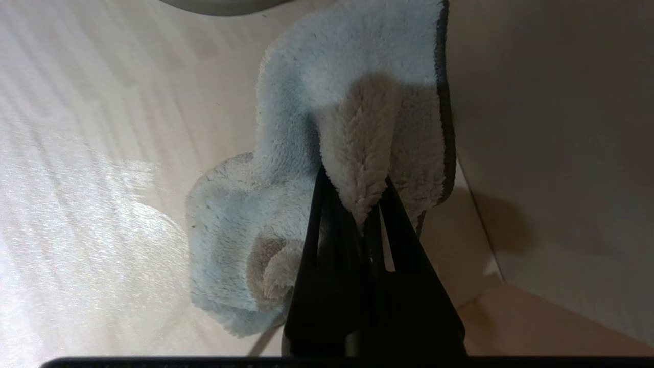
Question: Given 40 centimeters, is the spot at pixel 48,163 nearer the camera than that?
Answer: yes

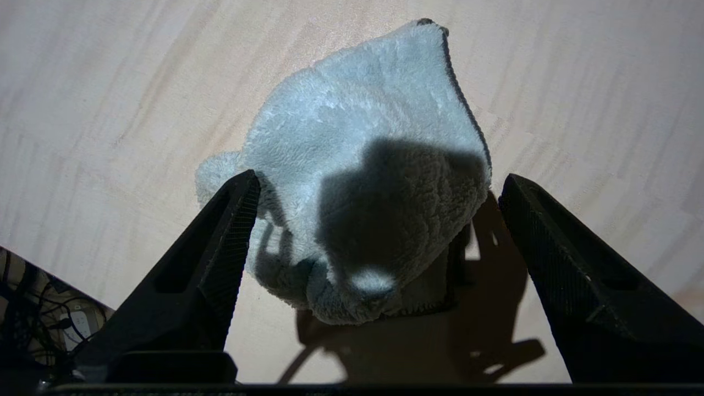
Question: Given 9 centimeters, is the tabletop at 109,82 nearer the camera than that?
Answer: no

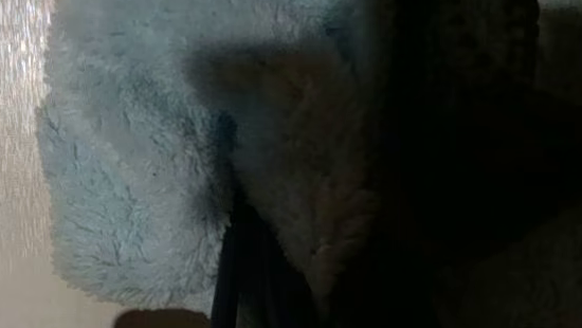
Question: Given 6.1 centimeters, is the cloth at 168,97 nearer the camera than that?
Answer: no

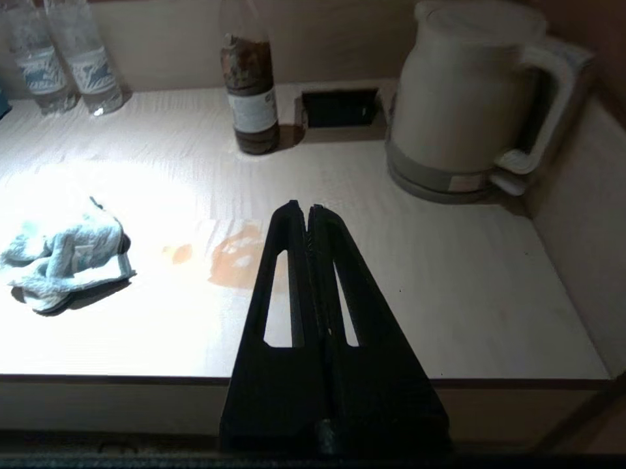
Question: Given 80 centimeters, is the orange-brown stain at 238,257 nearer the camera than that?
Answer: yes

